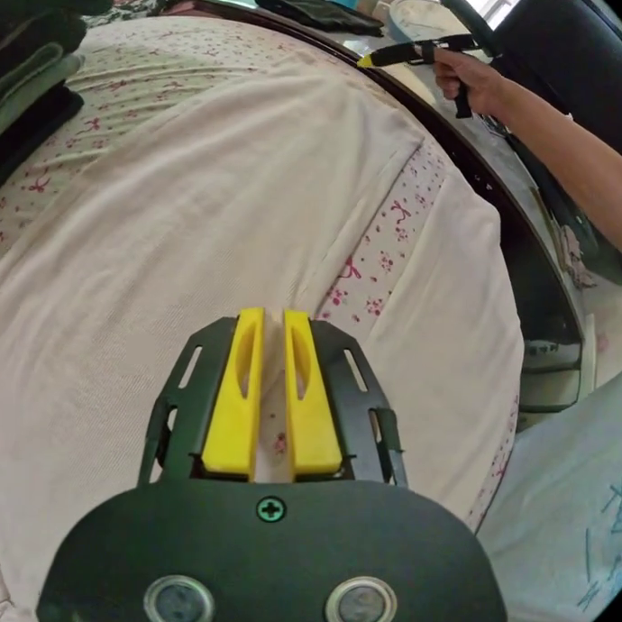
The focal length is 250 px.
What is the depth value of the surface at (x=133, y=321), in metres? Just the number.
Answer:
0.128
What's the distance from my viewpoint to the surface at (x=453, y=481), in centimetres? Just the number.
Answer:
18.7
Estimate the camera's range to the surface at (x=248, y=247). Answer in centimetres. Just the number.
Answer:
16.5
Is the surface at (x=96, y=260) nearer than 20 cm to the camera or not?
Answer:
yes
